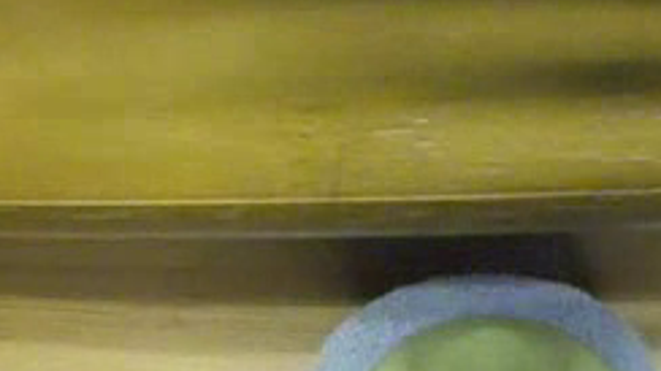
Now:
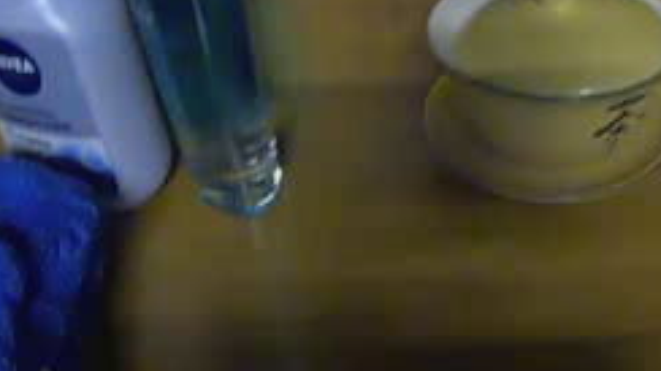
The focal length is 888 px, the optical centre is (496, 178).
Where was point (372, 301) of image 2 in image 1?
out of view
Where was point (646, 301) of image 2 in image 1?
out of view
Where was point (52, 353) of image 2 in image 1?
out of view
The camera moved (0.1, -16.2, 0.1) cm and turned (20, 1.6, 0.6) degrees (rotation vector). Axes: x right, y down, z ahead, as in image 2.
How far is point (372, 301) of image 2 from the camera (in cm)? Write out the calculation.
Same point in image 1: out of view, so can't triangulate
Depth by eye ~ 27.1 cm
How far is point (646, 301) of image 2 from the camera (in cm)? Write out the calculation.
Same point in image 1: out of view, so can't triangulate
Depth by eye ~ 27.0 cm
